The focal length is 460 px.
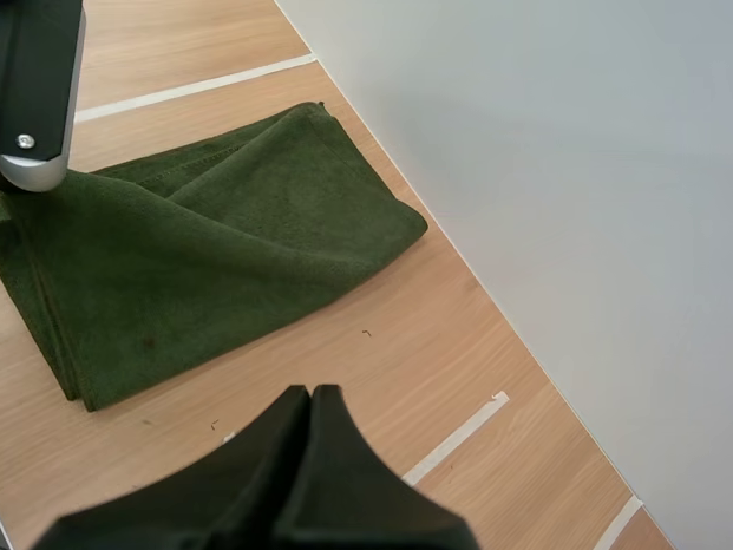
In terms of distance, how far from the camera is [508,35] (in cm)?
35.2

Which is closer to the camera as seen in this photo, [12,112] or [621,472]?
[12,112]

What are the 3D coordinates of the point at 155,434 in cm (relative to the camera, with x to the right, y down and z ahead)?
(-16.1, 12.2, 34.5)

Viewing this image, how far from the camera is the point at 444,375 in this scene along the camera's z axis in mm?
445

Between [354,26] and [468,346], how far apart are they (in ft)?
1.173

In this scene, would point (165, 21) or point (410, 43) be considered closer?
point (410, 43)

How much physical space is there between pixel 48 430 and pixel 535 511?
1.350 ft

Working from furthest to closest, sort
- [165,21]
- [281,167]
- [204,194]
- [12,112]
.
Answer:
[165,21]
[281,167]
[204,194]
[12,112]

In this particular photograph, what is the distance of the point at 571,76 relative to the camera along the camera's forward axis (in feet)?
1.072

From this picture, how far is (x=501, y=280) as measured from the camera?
0.481 meters

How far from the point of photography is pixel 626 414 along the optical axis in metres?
0.424

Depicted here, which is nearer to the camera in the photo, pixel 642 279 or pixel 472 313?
pixel 642 279

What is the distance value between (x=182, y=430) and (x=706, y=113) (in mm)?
418

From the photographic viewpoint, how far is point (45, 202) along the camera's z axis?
0.355 metres

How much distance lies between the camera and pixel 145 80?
46.8 cm

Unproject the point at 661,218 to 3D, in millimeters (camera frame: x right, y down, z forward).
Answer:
(209, -40, 321)

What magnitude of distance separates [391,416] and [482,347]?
126 mm

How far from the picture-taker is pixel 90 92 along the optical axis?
0.443 meters

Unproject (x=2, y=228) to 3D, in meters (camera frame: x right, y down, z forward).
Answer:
(-0.285, -0.037, 0.356)

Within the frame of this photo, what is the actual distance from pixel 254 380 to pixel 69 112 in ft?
0.781

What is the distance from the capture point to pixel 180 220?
0.397 metres

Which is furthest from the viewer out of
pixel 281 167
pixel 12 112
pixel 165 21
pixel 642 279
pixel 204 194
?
pixel 165 21

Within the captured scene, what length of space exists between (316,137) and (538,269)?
26.6cm
